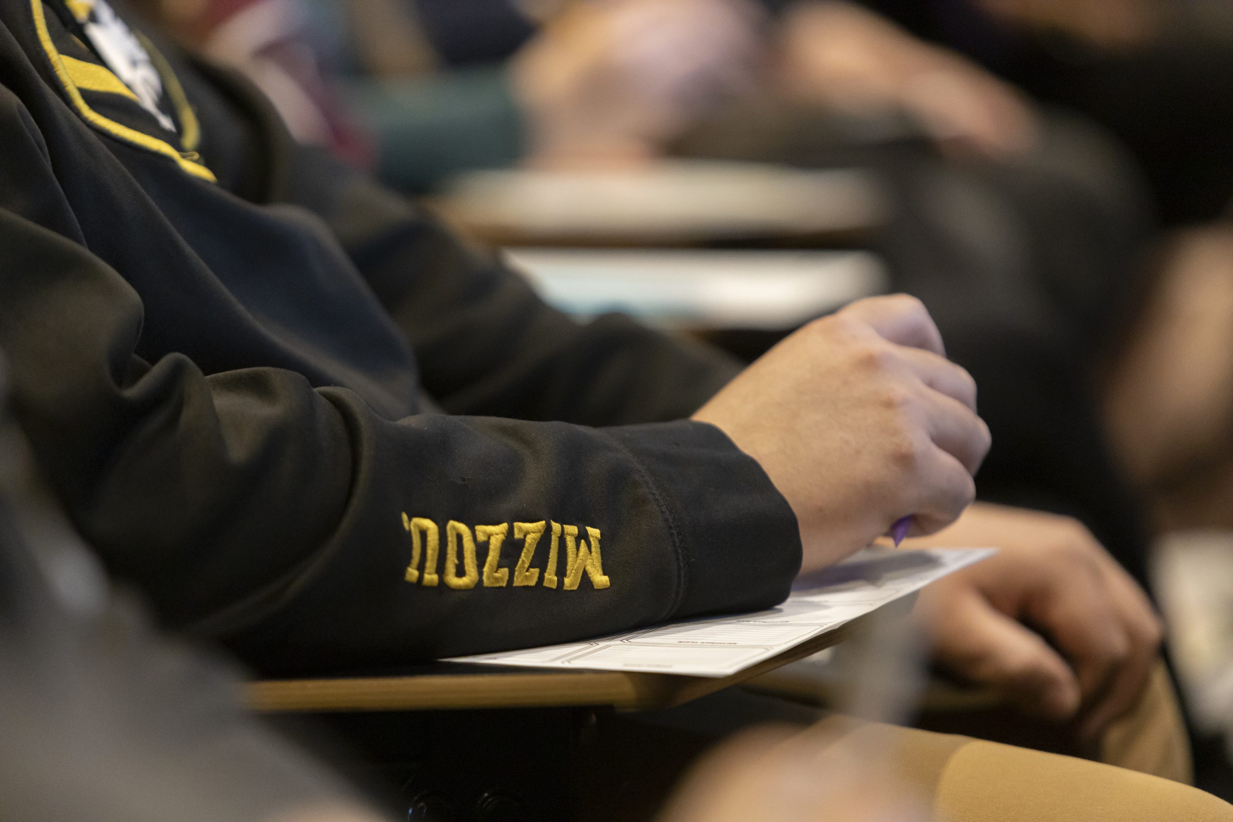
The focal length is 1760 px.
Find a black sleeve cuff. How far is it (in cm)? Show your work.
Location: (716, 516)
Opposite edges: (662, 423), (771, 605)
Apparent span = sqrt((771 - 662)^2 + (605 - 423)^2) = 212 px
Real span: about 9.1 cm
Depth = focal length * real span / apparent span = 1760 * 9.1 / 212 = 75.5 cm
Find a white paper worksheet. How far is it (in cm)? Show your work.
Location: (761, 626)
Opposite edges: (454, 659), (990, 552)
Apparent span = sqrt((990 - 454)^2 + (659 - 552)^2) = 547 px
Real span: about 22.6 cm
Depth = focal length * real span / apparent span = 1760 * 22.6 / 547 = 72.7 cm
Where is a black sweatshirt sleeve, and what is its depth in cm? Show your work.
Location: (500, 318)
Opposite edges: (289, 196), (681, 418)
Apparent span = sqrt((681 - 289)^2 + (418 - 196)^2) = 450 px
Real span: about 25.9 cm
Depth = focal length * real span / apparent span = 1760 * 25.9 / 450 = 101.3 cm
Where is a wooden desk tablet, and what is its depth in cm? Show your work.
Location: (519, 685)
Opposite edges: (253, 705), (909, 606)
Apparent span = sqrt((909 - 253)^2 + (705 - 606)^2) = 663 px
Real span: about 24.7 cm
Depth = focal length * real span / apparent span = 1760 * 24.7 / 663 = 65.6 cm
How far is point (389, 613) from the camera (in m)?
0.690
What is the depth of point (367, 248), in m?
1.001
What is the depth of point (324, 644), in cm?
68.5
